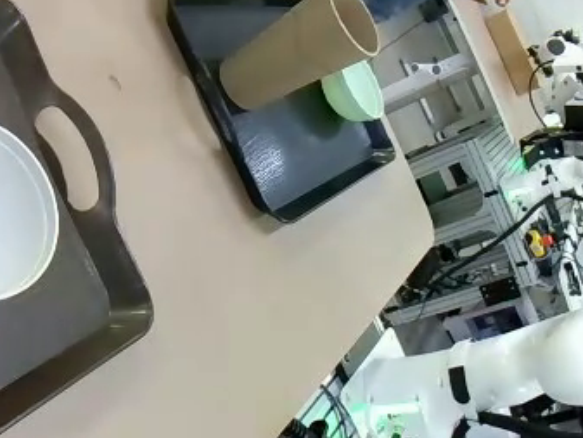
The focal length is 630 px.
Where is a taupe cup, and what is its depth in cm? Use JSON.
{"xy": [329, 32], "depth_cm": 56.2}
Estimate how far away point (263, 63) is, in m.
0.61
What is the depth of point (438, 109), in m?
3.82
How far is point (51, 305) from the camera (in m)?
0.41
